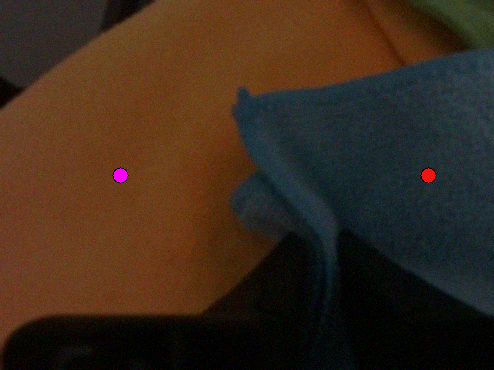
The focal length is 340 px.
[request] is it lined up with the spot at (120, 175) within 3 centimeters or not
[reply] no
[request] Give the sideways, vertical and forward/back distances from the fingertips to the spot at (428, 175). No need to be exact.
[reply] 3 centimeters to the right; 3 centimeters up; 1 centimeter back
